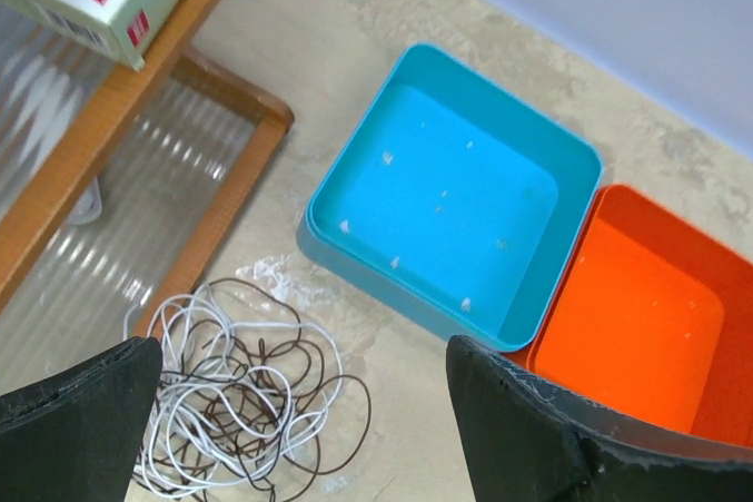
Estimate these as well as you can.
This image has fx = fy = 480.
To center the gripper on the blue tray near (445, 214), go left or right? Answer: right
How far must the arm move sideways so the gripper is aligned with the orange bin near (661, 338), in inches? Number only. Count left as positive. Answer: -11.8
Going 4.9 in along the direction the fingers point: short of the blue tray near (445, 214) still? (Y/N) Answer: Y
